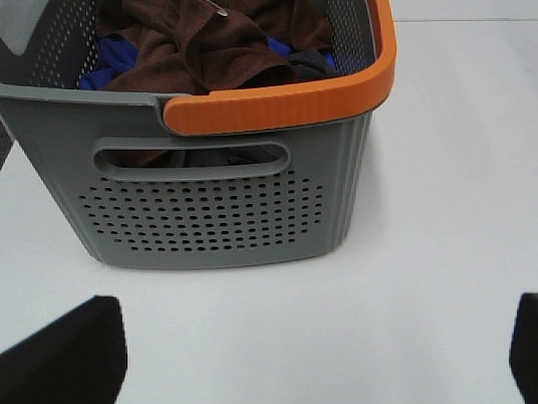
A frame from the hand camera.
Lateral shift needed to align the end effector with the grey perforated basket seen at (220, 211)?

Maybe 0.068 m to the left.

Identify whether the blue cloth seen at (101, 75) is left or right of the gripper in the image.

The blue cloth seen at (101, 75)? left.

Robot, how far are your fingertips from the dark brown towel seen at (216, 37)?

Looks like 0.351 m.

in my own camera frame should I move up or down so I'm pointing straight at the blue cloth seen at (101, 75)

Head up to aim at the blue cloth seen at (101, 75).

